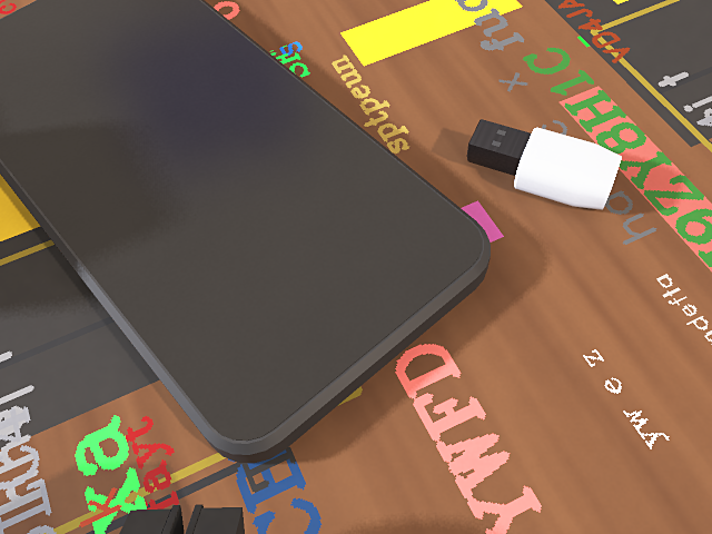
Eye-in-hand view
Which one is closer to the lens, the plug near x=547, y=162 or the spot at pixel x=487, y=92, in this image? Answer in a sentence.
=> Of the plug near x=547, y=162 and the spot at pixel x=487, y=92, nearest the camera position is the plug near x=547, y=162.
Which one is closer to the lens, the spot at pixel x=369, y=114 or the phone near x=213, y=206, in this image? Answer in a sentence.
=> Of the spot at pixel x=369, y=114 and the phone near x=213, y=206, nearest the camera position is the phone near x=213, y=206.
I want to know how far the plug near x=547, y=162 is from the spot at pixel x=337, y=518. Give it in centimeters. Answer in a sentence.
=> A string stretched from the plug near x=547, y=162 to the spot at pixel x=337, y=518 would measure 8.4 cm.
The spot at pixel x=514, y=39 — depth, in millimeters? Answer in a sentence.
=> The spot at pixel x=514, y=39 is at a depth of 184 mm.
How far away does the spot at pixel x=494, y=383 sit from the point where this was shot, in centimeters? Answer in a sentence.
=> The spot at pixel x=494, y=383 appears at a camera distance of 13.4 cm.
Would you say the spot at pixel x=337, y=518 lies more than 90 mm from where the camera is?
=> yes
